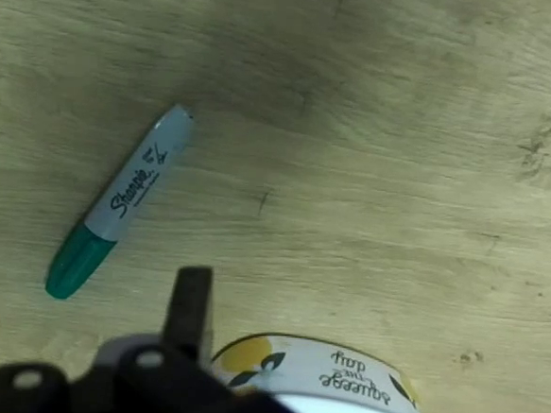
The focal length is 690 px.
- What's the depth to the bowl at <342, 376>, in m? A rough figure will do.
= 0.44
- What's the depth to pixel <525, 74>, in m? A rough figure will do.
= 0.39
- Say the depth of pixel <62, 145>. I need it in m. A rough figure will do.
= 0.36
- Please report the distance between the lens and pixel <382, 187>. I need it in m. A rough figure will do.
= 0.41
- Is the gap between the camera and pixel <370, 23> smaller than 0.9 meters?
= Yes
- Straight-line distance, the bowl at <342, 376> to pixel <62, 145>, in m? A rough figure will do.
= 0.22
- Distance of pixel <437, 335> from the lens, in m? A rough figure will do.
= 0.48
